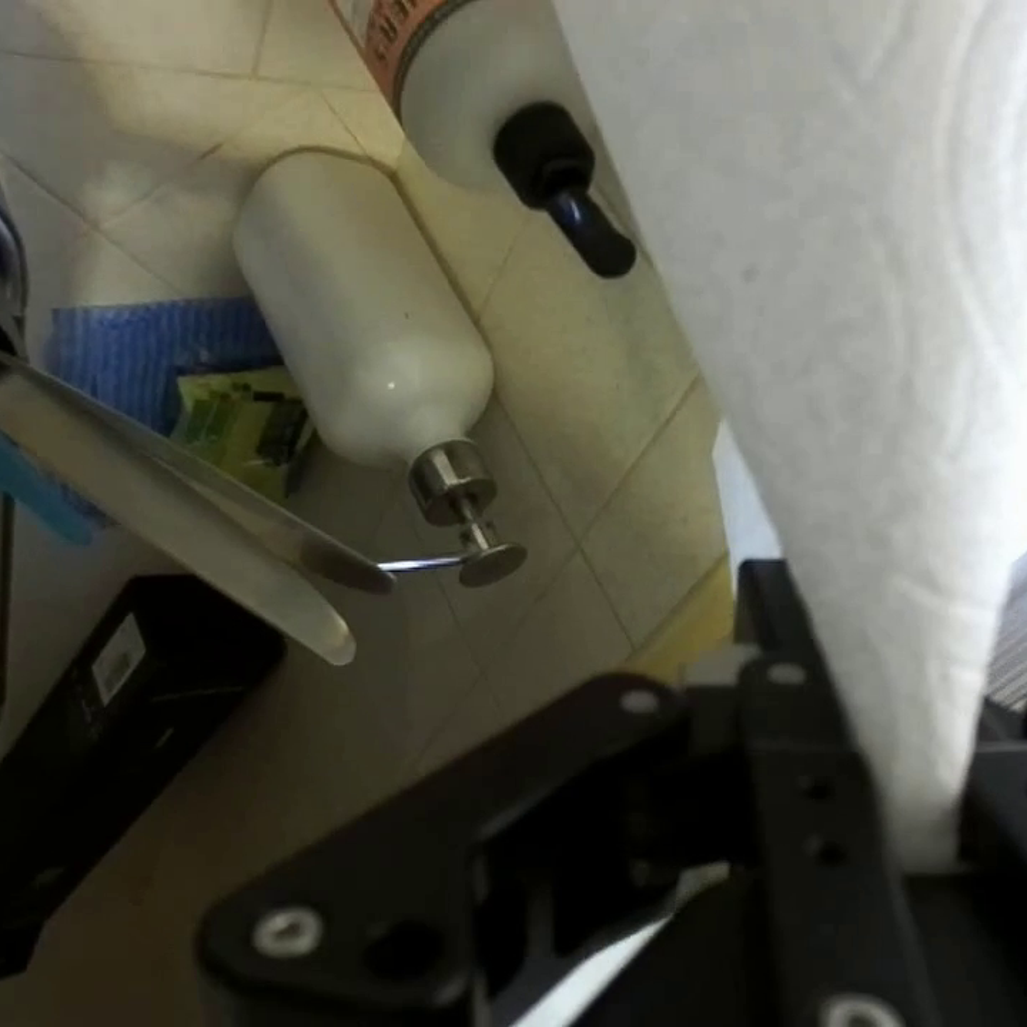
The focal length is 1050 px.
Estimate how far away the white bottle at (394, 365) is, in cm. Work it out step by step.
Real size ~ 7.8 cm
Opposite edges: (306, 408), (475, 327)
Size in the image = sqrt((475 - 306)**2 + (408 - 327)**2) = 187 px
Distance = focal length * real size / size in the image = 1050 * 7.8 / 187 = 43.8 cm
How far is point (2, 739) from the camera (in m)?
0.776
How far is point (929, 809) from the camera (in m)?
0.104
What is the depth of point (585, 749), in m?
0.111
